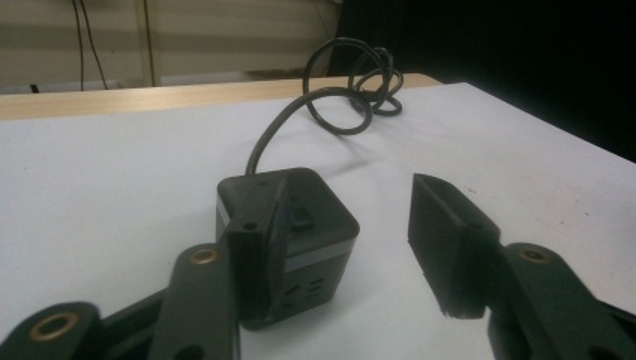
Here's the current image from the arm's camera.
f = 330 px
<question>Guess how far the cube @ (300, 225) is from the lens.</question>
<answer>Approx. 15.1 cm.</answer>
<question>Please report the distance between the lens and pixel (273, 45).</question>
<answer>Approx. 158.3 cm.</answer>
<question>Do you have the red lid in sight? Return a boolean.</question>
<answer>False</answer>
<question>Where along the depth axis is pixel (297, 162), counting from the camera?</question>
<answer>Approx. 29.8 cm.</answer>
